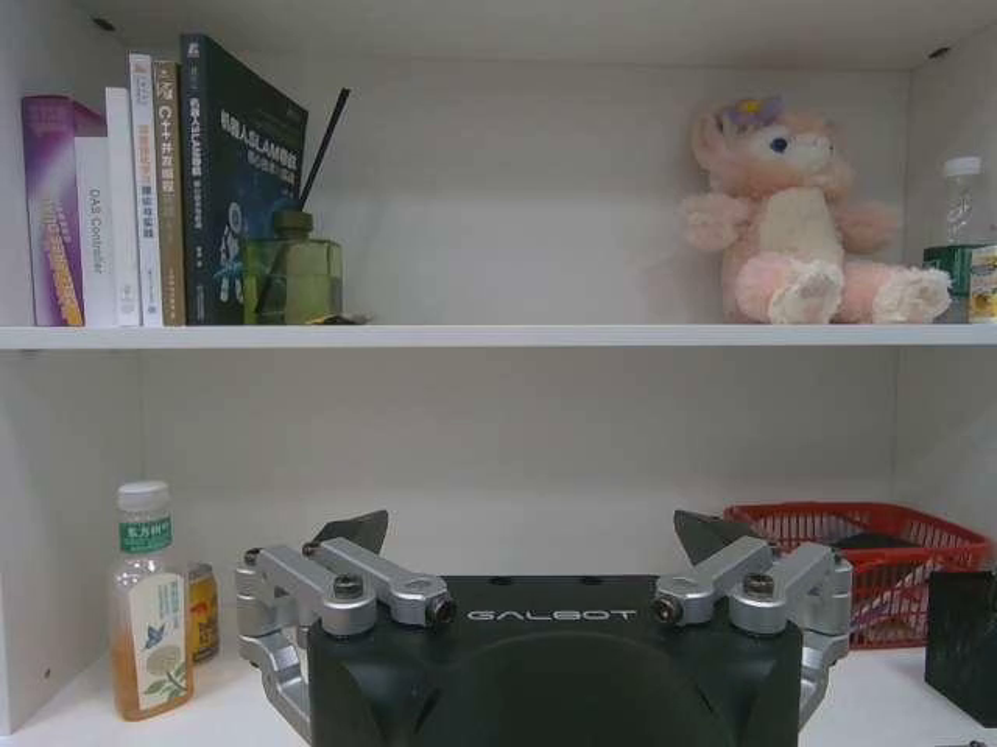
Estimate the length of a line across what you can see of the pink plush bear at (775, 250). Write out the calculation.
Physical span ≈ 18.8 cm
Edges: (723, 293), (848, 193)
Span in the image = sqrt((848 - 723)^2 + (293 - 193)^2) = 160 px
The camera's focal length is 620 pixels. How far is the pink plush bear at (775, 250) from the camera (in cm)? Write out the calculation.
Distance from the camera = focal length * physical span / span in the image = 620 * 18.8 / 160 = 72.8 cm
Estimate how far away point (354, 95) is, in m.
0.732
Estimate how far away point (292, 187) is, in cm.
71.2
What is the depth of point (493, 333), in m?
0.521
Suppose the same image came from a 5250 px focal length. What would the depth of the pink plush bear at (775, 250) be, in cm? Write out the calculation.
Distance from the camera = focal length * physical span / span in the image = 5250 * 18.8 / 160 = 616.9 cm
